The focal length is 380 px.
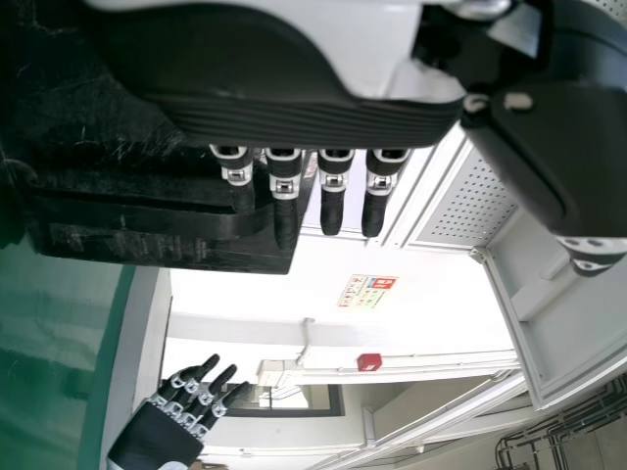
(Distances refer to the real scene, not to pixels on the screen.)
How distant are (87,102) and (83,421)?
524 mm

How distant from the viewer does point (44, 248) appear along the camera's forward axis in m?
0.305

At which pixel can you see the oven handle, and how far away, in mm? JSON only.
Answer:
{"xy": [148, 216], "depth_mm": 246}

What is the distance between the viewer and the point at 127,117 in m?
0.222

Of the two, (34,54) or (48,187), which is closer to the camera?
(34,54)

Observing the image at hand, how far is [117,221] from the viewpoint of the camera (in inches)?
9.57

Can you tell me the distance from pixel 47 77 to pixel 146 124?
76 millimetres

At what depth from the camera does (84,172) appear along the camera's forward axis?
24.8cm

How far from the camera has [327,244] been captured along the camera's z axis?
0.985 metres

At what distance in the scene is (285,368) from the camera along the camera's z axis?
1.342 m

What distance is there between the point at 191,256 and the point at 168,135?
13.7cm

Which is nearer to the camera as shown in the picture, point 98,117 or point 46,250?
point 98,117

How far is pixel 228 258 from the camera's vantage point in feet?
1.129

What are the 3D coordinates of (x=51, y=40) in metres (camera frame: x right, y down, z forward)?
(-0.163, -0.112, 0.175)

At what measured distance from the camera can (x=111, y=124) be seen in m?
0.224

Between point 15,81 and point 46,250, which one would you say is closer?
point 15,81

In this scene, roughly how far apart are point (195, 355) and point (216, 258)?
110.3 cm

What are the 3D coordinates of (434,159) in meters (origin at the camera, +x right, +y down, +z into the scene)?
(0.236, -0.138, 0.763)
